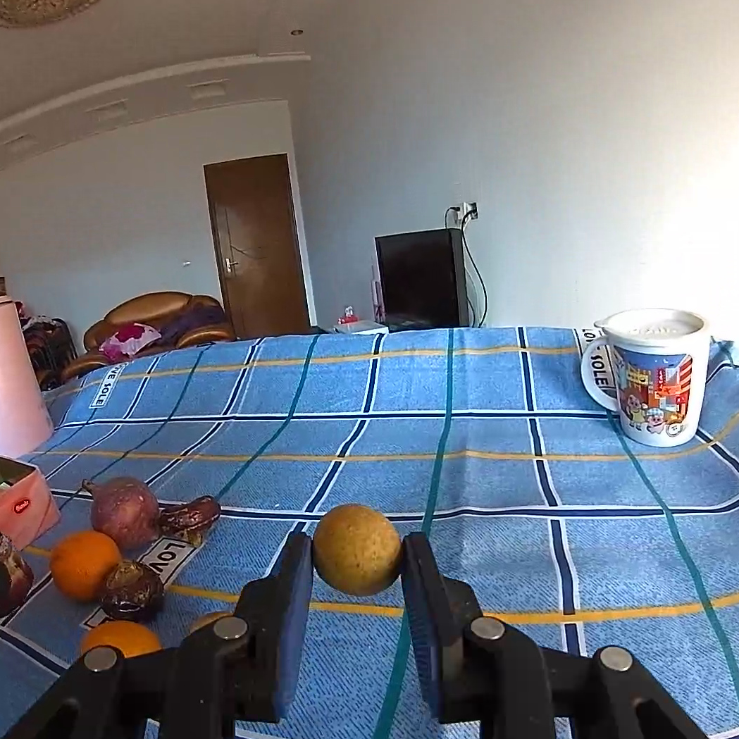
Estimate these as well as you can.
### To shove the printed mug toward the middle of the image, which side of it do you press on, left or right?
Right.

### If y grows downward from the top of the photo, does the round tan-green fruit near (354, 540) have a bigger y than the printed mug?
Yes.

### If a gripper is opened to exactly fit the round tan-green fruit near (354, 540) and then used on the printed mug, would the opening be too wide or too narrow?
Too narrow.

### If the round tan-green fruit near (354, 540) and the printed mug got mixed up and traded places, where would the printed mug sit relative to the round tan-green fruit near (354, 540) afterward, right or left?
Left.

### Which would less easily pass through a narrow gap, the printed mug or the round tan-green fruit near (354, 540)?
The printed mug.

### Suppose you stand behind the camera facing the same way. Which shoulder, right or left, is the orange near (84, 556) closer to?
Left.

